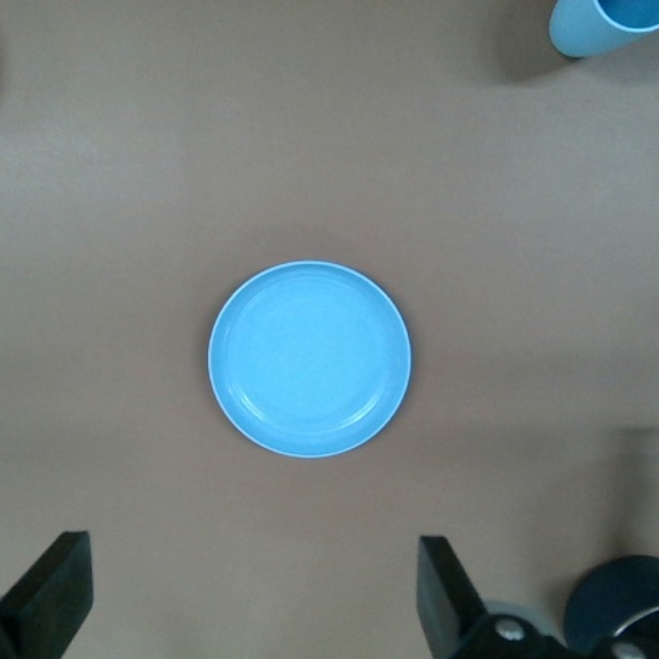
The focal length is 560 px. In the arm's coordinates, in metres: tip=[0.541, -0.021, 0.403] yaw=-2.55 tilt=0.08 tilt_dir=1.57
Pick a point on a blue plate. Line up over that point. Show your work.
Blue plate: pixel (310, 348)
Going straight down, the gripper lands at: (298, 335)
Offset right in the image ~ 0.013 m
Offset up in the image ~ -0.013 m
Image right, in the arm's axes = (cos(yaw), sin(yaw)) = (cos(-2.55), sin(-2.55)) = (-0.830, -0.558)
Image up, in the arm's axes = (-sin(yaw), cos(yaw)) = (0.558, -0.830)
Move = offset right * image right + offset up * image up = 0.013 * (-0.830, -0.558) + (-0.013) * (0.558, -0.830) = (-0.018, 0.004) m
Goal = tip + move = (0.541, -0.021) + (-0.018, 0.004) = (0.523, -0.017) m
Length of the move = sqrt((-0.018)**2 + 0.004**2) = 0.018 m
Already lined up (within 0.02 m)? 0.018 < 0.02, so yes
